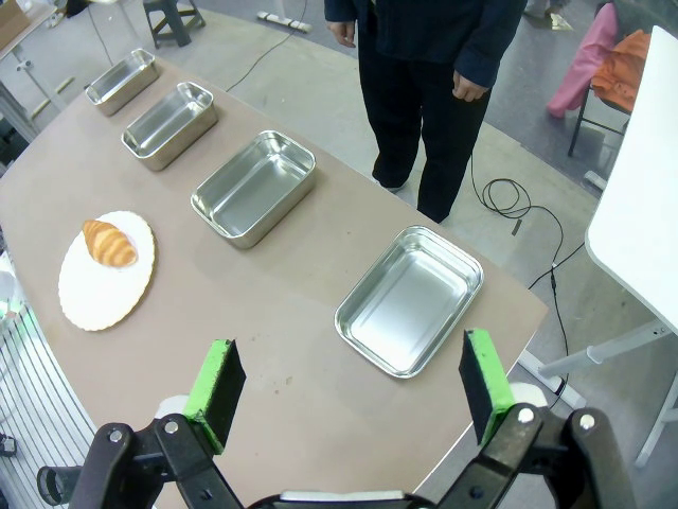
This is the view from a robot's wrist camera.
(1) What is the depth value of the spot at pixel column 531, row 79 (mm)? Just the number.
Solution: 1892
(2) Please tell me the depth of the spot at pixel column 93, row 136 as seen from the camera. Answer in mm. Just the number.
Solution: 743
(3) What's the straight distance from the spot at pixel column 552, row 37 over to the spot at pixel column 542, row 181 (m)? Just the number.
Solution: 1.394
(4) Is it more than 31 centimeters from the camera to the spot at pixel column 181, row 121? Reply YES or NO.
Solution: YES
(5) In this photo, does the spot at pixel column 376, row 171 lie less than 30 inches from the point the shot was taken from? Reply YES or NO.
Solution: NO
